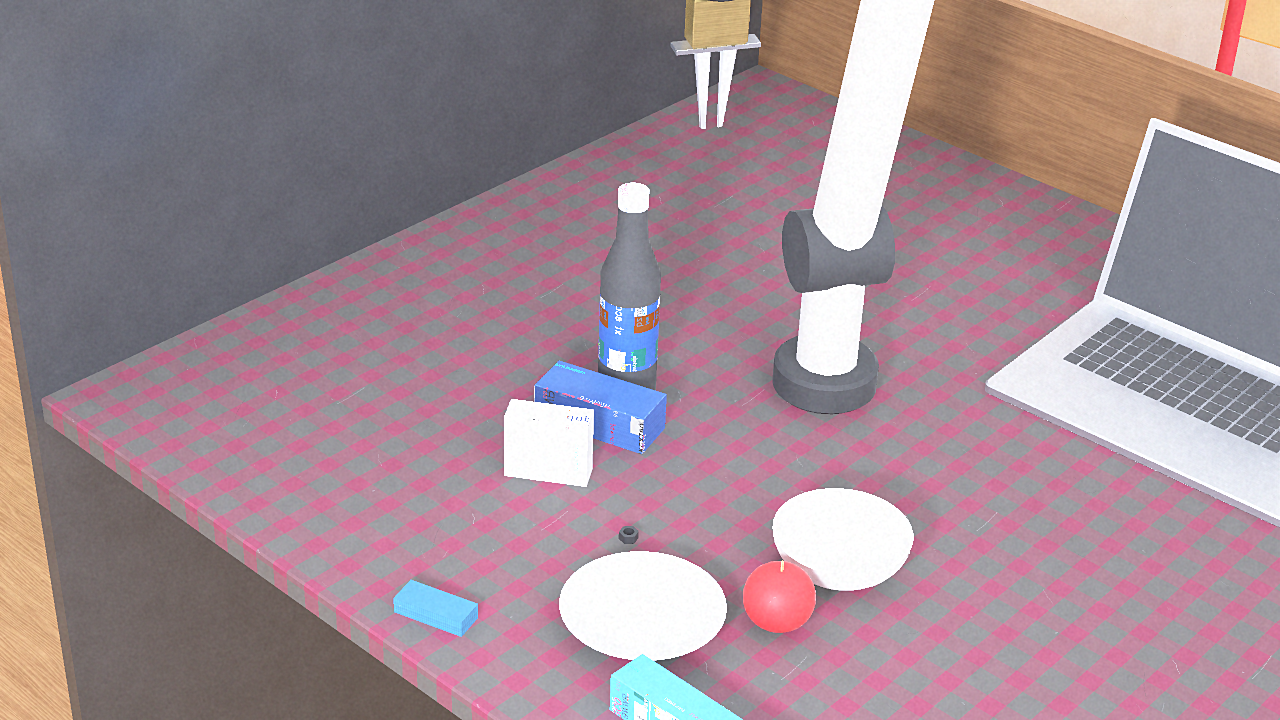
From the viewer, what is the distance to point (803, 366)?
83.12 inches

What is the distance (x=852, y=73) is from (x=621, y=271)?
0.31m

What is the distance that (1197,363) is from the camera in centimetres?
218.3

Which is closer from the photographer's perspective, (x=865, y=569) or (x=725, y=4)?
(x=865, y=569)

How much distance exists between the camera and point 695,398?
2121 millimetres

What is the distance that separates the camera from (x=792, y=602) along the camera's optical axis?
1789 mm

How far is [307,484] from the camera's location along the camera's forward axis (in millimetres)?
1979

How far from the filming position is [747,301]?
228.0 cm

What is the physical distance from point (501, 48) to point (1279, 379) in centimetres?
93.3

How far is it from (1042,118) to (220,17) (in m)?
1.00

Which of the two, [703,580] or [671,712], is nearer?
[671,712]

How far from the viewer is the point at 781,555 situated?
1.86 metres

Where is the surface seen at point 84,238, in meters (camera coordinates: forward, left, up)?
(2.041, 0.545, 0.119)

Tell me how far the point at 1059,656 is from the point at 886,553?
0.19 meters

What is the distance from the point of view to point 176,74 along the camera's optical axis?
204.5 centimetres

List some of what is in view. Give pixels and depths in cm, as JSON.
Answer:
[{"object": "laptop", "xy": [1177, 327], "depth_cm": 223.2}, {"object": "box", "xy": [610, 402], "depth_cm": 203.5}]

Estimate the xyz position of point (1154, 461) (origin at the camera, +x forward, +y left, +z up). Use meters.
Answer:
(2.038, -0.504, -0.099)

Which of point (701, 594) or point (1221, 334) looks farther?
point (1221, 334)
